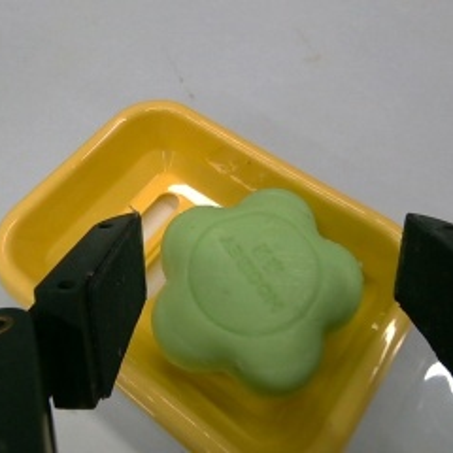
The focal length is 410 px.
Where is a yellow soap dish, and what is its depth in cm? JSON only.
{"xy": [161, 165], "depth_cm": 17.7}
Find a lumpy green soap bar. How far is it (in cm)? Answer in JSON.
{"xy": [265, 282], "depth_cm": 11.7}
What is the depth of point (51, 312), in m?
0.067
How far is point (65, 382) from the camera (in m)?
0.070
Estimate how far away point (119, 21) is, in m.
0.242
